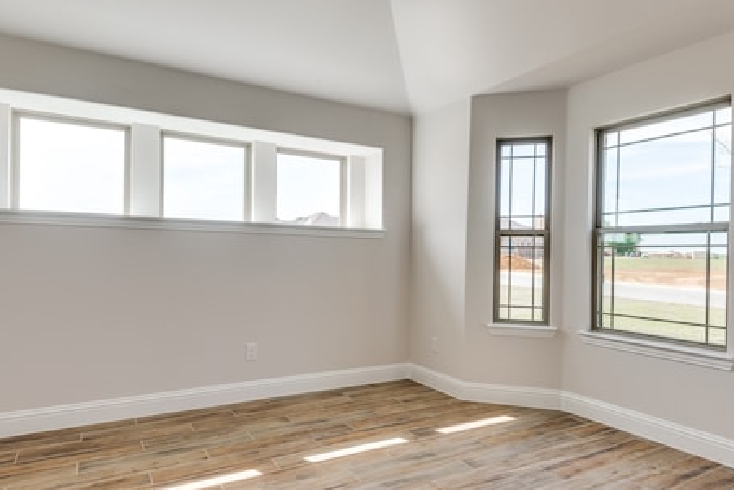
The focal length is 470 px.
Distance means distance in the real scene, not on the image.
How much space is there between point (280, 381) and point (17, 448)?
1732 mm

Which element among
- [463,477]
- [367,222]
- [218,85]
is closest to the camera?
[463,477]

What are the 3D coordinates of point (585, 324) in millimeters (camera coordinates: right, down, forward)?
(1592, 585, 3405)

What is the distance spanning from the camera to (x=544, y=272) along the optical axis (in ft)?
12.1

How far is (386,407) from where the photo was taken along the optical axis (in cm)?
352

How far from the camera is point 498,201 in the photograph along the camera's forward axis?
3788 millimetres

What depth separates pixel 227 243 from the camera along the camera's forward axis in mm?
3556

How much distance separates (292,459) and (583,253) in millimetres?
2461

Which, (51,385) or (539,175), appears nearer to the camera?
(51,385)

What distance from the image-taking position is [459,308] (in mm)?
3831

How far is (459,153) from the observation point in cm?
387

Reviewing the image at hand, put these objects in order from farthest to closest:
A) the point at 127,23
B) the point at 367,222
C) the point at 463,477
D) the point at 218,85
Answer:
the point at 367,222
the point at 218,85
the point at 127,23
the point at 463,477

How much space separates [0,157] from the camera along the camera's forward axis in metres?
3.07

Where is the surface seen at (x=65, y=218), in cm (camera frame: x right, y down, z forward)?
(-196, -17, 300)

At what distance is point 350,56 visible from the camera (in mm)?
3540

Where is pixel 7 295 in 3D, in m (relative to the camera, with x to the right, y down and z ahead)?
(-2.23, 0.31, 2.84)

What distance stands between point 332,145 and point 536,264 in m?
2.01

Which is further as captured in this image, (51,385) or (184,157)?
(184,157)

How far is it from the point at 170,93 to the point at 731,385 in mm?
4015

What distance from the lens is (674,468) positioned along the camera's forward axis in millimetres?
2575

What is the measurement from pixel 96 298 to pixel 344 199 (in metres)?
2.25

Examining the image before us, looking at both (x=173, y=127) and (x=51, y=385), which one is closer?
(x=51, y=385)

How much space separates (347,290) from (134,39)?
2.44 metres
